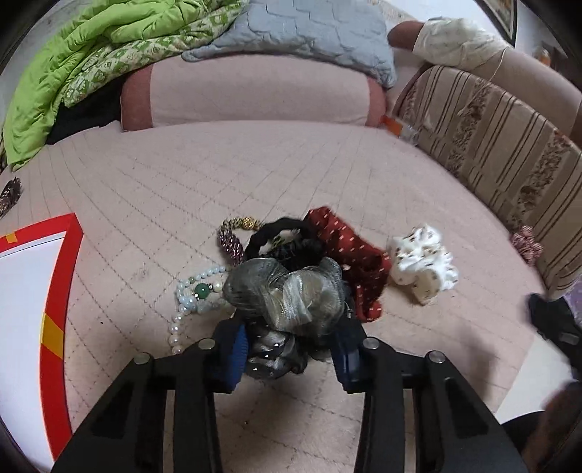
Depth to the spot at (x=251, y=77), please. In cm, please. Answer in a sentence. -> The depth of the spot at (x=251, y=77) is 44.1 centimeters.
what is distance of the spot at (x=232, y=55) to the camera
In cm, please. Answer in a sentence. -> The spot at (x=232, y=55) is at a depth of 40.2 centimeters.
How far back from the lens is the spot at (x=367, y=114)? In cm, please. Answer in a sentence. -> The spot at (x=367, y=114) is at a depth of 59.7 centimeters.
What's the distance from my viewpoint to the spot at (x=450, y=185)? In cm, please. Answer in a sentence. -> The spot at (x=450, y=185) lies at roughly 43.1 centimeters from the camera.
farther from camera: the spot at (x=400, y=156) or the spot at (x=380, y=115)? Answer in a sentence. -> Ranking the spot at (x=400, y=156) and the spot at (x=380, y=115) by depth, the farther comes out as the spot at (x=380, y=115).
